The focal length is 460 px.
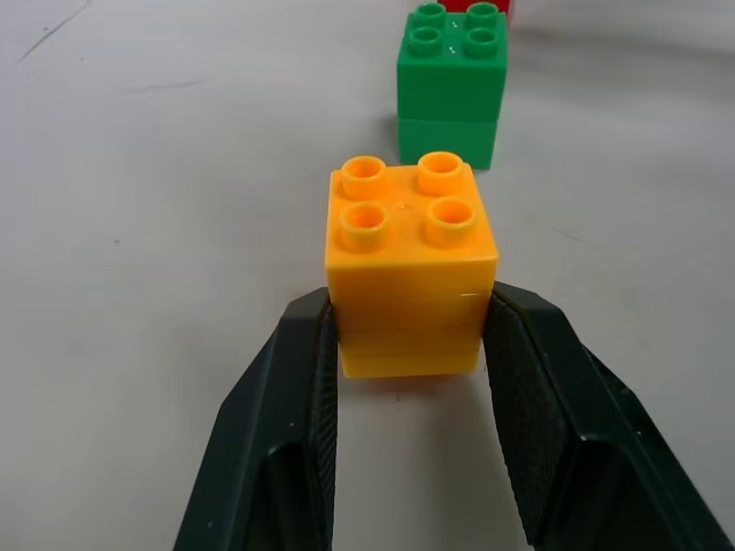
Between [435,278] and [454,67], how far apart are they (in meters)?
0.079

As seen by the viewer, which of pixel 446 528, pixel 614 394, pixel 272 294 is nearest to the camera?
pixel 614 394

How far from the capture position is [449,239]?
0.271 ft

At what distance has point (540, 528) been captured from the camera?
66 millimetres

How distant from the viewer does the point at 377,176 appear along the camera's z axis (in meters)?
0.094

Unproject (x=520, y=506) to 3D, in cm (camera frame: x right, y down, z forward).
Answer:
(2.6, 3.9, 7.6)

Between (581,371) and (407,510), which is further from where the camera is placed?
(407,510)

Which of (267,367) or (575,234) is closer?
(267,367)

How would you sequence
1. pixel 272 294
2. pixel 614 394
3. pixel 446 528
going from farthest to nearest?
pixel 272 294 > pixel 446 528 > pixel 614 394

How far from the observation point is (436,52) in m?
0.135

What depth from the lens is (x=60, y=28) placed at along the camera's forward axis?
24.6 cm

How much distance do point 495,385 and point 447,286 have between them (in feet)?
0.077

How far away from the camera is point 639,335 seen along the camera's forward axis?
0.358ft

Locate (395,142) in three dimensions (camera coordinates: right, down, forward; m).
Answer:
(0.010, -0.049, 0.166)

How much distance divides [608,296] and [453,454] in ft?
0.193

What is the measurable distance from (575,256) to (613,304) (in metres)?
0.018

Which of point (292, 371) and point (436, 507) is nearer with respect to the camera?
point (292, 371)

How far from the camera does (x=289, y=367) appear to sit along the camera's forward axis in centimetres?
6.8

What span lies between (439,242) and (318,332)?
2.8 cm

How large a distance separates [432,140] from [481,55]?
0.098 ft

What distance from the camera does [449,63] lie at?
132 mm

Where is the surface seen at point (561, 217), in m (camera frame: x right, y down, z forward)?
(0.059, -0.018, 0.138)

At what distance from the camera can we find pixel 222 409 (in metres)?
0.066
